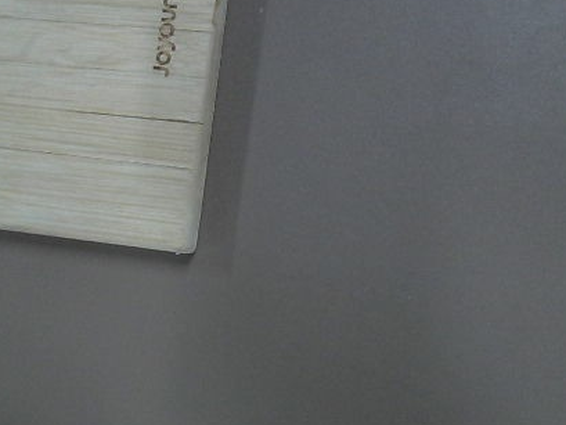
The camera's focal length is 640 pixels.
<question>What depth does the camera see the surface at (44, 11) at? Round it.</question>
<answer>around 33 centimeters</answer>
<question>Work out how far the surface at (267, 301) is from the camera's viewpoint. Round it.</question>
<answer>around 32 centimeters</answer>
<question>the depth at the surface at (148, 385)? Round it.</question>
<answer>around 33 centimeters</answer>
